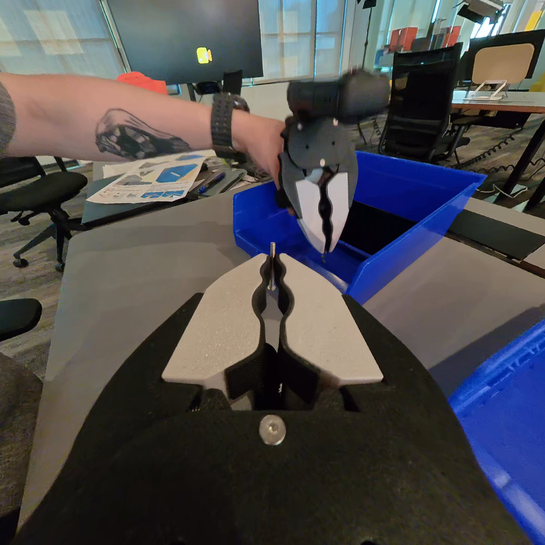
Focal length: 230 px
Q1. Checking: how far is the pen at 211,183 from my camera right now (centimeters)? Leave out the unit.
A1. 66.7

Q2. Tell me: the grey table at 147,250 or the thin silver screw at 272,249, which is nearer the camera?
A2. thin silver screw

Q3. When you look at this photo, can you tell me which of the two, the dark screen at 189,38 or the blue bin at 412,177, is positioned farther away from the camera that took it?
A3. dark screen

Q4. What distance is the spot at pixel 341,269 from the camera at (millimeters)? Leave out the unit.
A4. 338

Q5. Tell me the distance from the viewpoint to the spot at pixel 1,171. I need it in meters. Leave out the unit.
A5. 1.513

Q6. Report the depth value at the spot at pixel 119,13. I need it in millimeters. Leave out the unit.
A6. 2339

